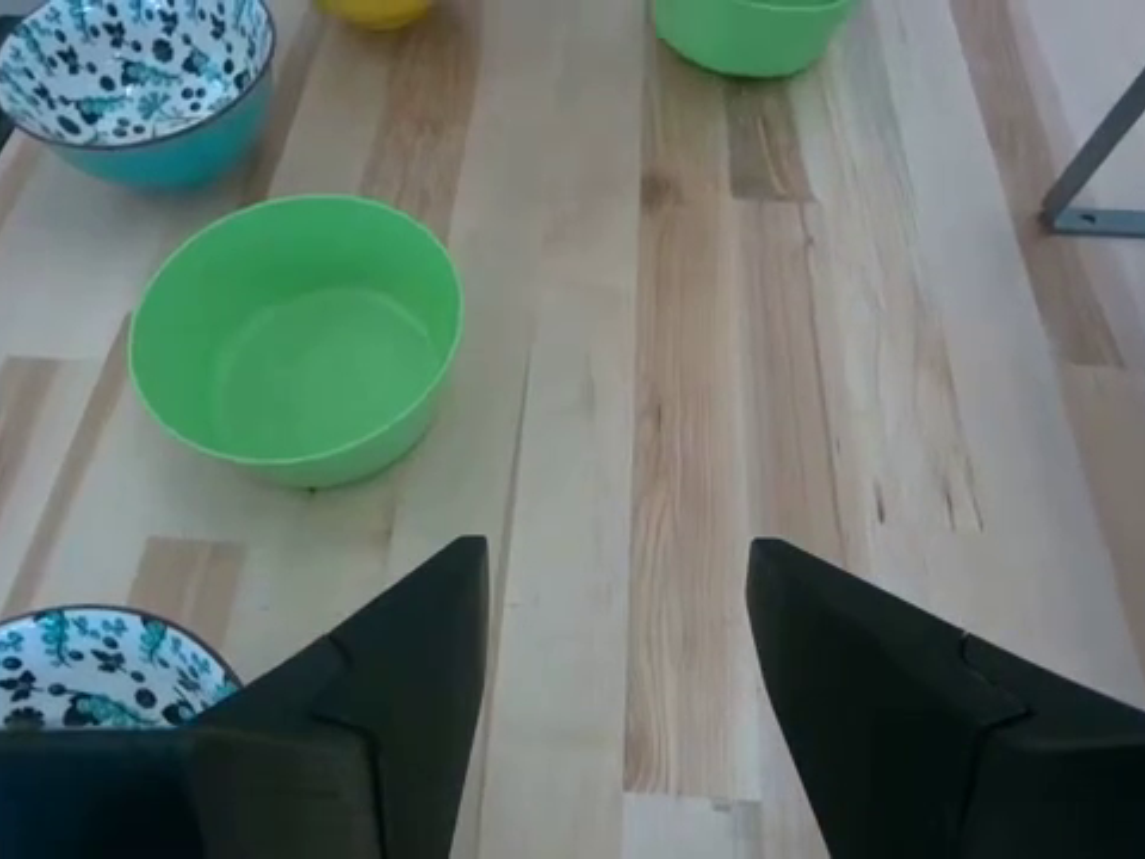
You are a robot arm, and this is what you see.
If you guide a person sharing the camera's view toward the green bowl at (x=294, y=337) by clock directions, with 12 straight ahead, is it closer to 9 o'clock or 3 o'clock?
9 o'clock.
Does moving the green bowl at (x=294, y=337) to the image centre require decreasing its x-coordinate?
No.
